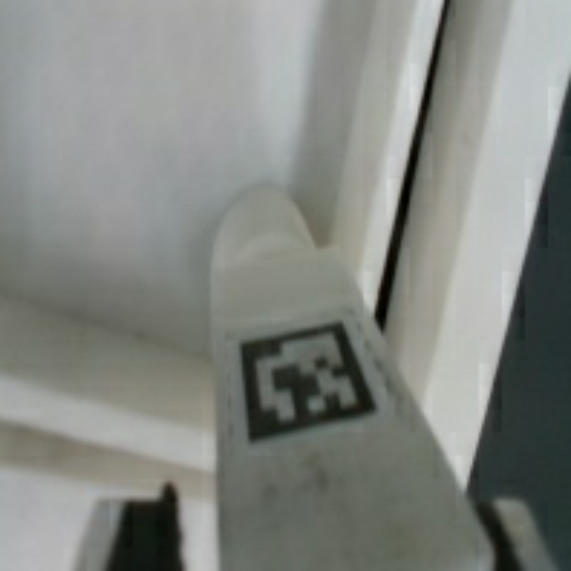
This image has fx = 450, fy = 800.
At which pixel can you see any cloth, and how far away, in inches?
I can't see the cloth here.
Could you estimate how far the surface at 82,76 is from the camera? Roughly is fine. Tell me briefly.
Close to 5 inches.
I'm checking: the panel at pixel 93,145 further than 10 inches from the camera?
no
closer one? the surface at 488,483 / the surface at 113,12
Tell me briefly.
The surface at 113,12 is the nearer one.
